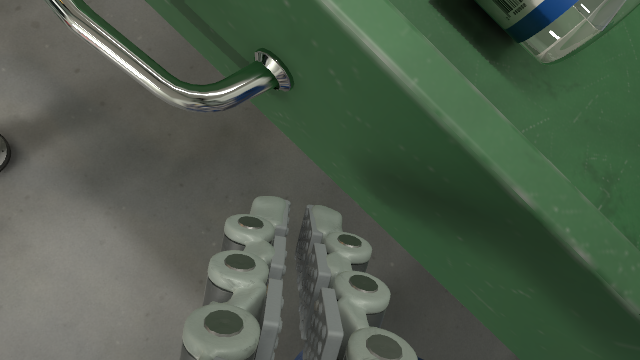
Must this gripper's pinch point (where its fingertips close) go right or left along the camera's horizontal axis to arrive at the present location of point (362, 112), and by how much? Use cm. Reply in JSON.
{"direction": "right", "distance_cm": 2.4}

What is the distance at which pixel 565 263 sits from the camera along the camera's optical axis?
14.1 cm

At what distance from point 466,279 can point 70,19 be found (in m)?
0.201

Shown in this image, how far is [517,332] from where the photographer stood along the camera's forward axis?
21.9cm

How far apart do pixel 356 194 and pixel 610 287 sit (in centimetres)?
12.1

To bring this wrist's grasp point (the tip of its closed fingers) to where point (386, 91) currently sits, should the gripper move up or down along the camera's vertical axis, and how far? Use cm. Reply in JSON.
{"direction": "up", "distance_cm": 5.2}

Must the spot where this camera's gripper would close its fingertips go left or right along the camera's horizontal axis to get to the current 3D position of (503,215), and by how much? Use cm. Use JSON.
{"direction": "right", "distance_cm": 6.9}

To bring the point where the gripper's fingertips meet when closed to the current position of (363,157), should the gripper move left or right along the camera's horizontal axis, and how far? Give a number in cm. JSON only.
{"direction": "right", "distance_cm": 2.8}

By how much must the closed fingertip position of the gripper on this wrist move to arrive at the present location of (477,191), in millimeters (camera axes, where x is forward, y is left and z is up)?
(-2, -61, 20)

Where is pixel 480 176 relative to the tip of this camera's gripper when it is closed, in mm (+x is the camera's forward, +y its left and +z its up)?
(-10, -59, 25)

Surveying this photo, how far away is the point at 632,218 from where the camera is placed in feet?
0.908

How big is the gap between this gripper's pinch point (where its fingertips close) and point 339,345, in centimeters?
5.5

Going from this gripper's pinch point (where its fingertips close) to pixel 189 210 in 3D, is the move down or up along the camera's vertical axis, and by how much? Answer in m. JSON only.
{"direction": "down", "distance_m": 0.041}

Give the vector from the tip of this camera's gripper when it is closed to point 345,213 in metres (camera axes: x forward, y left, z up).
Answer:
(0.866, -0.068, -0.053)

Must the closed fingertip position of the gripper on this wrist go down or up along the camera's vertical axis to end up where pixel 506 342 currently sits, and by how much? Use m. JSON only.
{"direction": "down", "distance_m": 0.065}

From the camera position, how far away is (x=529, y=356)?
234 millimetres

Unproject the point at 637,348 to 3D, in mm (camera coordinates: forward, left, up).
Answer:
(150, -107, -57)

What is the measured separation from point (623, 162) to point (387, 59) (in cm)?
23.3

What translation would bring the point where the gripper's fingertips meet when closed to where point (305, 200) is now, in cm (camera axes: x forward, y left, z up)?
(85.0, 2.4, -2.2)

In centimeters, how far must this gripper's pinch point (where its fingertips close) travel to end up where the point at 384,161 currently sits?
5.6
